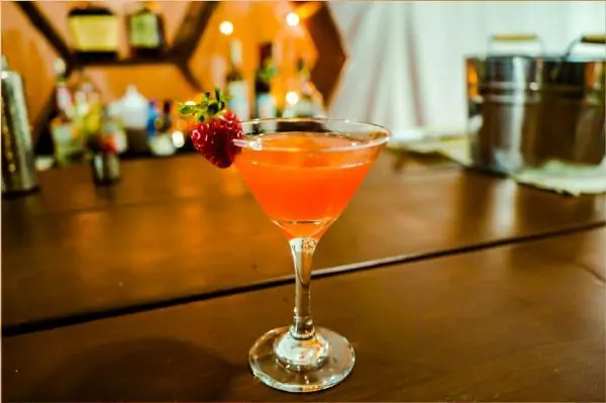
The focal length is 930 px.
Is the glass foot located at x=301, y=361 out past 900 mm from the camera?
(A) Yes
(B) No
B
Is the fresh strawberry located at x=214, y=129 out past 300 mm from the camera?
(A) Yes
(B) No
A
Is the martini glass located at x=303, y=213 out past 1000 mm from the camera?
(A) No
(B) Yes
A
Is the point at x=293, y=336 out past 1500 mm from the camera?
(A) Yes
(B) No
B
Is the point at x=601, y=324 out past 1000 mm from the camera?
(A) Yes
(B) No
B
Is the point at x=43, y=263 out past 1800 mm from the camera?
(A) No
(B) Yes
A
